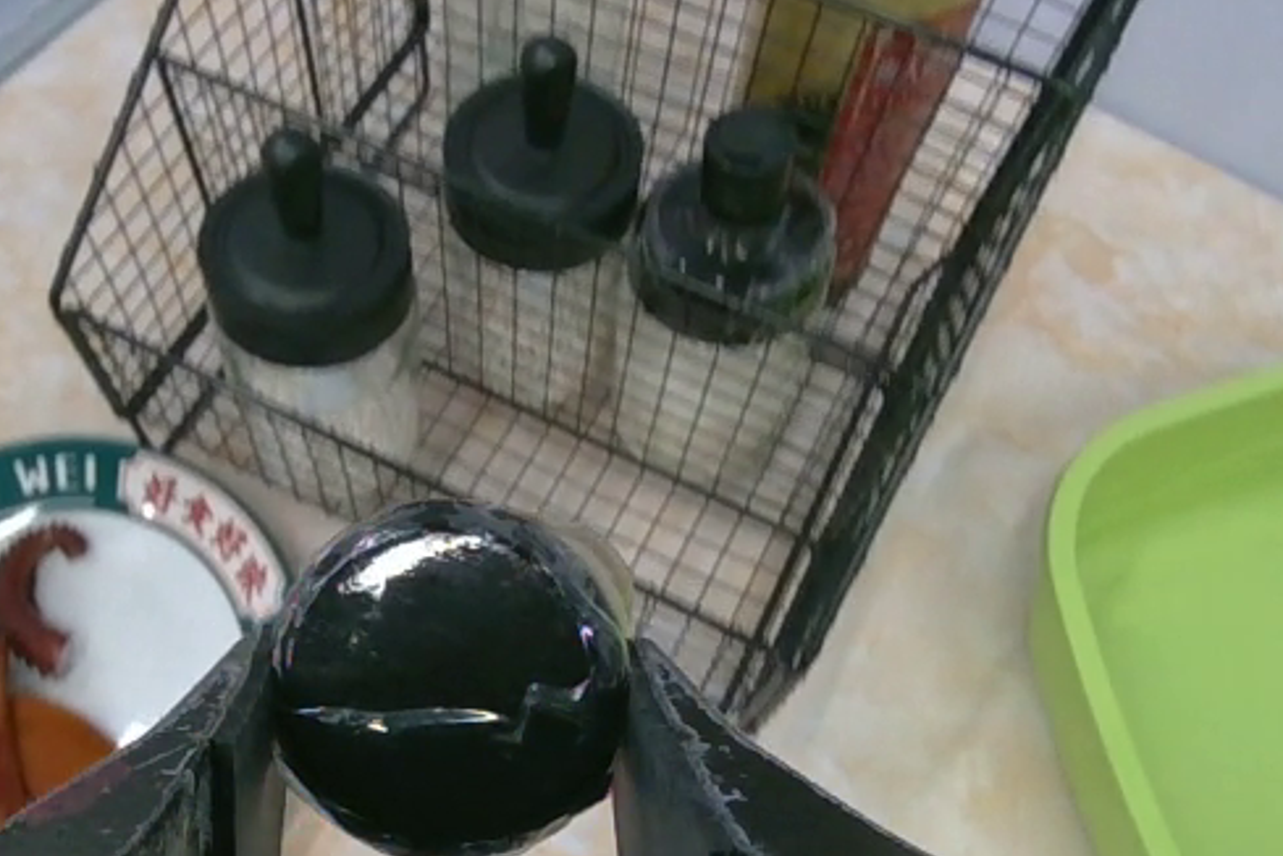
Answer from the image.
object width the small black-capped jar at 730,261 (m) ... 0.053
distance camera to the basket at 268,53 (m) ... 0.555
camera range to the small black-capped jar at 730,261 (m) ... 0.318
